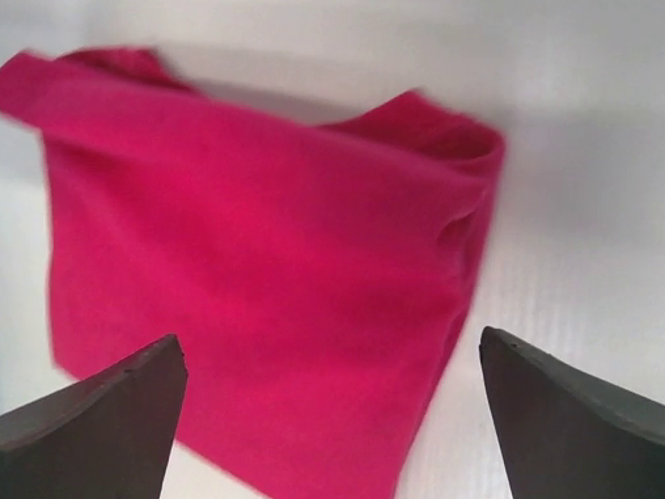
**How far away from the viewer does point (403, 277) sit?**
20.8 cm

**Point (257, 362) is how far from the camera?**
24.6 cm

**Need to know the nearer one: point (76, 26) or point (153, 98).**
Point (153, 98)

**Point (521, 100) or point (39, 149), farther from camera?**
Point (39, 149)

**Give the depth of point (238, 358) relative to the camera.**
25.1 cm

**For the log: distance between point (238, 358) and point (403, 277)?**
9.7 cm

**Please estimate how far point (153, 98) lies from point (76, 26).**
9.7 cm

